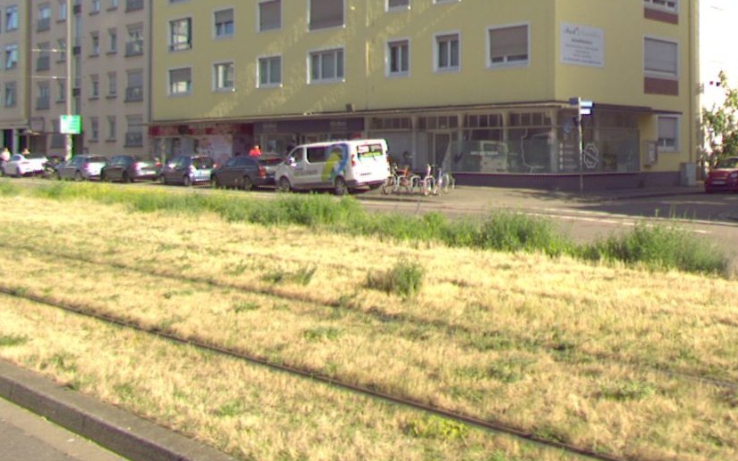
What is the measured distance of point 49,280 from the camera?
401 inches

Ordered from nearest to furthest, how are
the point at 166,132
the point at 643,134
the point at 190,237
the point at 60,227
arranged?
1. the point at 190,237
2. the point at 60,227
3. the point at 643,134
4. the point at 166,132

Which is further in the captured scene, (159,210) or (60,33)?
(60,33)

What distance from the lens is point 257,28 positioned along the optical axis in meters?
46.4

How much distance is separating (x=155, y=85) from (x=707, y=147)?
32272 millimetres

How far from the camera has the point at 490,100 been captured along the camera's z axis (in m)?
34.0

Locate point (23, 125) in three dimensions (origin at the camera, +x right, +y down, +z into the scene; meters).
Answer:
(-25.05, -7.72, 70.20)

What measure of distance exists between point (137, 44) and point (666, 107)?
34.2 m

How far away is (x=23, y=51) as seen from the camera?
69.8 meters

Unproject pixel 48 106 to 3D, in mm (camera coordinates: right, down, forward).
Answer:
(-22433, -8800, 67233)

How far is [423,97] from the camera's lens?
121ft

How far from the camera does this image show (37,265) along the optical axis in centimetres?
1155

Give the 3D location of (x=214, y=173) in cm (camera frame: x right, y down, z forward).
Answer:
(-662, -250, 4053)

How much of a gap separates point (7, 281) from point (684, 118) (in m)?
32.7

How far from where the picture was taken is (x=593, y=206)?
27.5m

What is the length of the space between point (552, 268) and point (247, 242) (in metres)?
5.69

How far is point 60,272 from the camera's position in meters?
10.8

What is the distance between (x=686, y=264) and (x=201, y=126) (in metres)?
40.6

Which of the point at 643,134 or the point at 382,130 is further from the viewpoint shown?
the point at 382,130

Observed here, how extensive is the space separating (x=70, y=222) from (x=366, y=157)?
1697cm

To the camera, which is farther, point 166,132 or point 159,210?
point 166,132

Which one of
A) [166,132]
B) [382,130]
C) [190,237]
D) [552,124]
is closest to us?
[190,237]

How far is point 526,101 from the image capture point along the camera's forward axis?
107 feet
